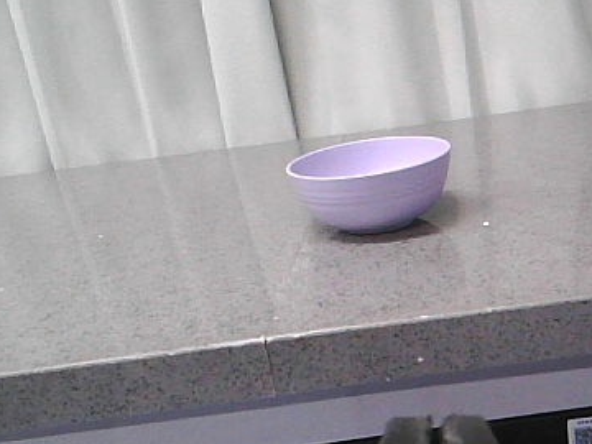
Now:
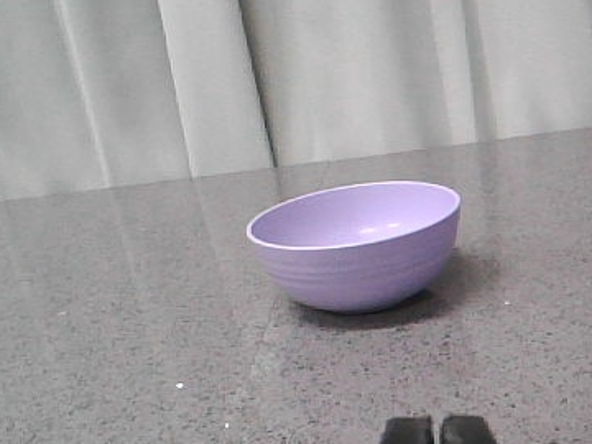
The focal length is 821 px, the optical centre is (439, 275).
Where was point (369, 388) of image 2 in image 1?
[380, 275]
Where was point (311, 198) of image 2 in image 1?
[334, 149]
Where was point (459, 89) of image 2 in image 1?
[457, 72]
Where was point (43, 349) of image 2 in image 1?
[130, 262]
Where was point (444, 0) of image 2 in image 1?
out of view
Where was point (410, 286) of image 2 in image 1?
[411, 210]
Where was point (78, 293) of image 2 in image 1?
[148, 228]
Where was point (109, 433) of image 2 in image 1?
[193, 305]
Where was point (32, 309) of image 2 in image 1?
[113, 239]
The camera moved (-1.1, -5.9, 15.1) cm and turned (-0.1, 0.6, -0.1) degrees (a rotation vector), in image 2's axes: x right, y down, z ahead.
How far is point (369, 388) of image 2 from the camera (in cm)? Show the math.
Match in image 1: (380, 275)
Lens distortion: small
Without the rotation = (380, 275) rotated by (0.1, -0.6, 0.1) degrees = (371, 273)
Parallax in y = 273 - 388 = -115 px
Pixels from centre = 273 - 275 = -2 px
Depth = (focal length * move down - pixels from centre * move ahead) / parallax = (821 * (-5.9) - (-2) * 15.1) / (-115) = (-4843.9 - (-30.2)) / (-115) = -4813.7 / (-115) = 41.9 cm
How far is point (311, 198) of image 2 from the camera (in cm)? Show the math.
Match in image 1: (334, 149)
Lens distortion: small
Without the rotation = (334, 149) rotated by (0.1, -0.6, 0.1) degrees = (325, 147)
Parallax in y = 147 - 198 = -51 px
Pixels from centre = 147 - 275 = -128 px
Depth = (focal length * move down - pixels from centre * move ahead) / parallax = (821 * (-5.9) - (-128) * 15.1) / (-51) = (-4843.9 - (-1932.8)) / (-51) = -2911.1 / (-51) = 57.1 cm
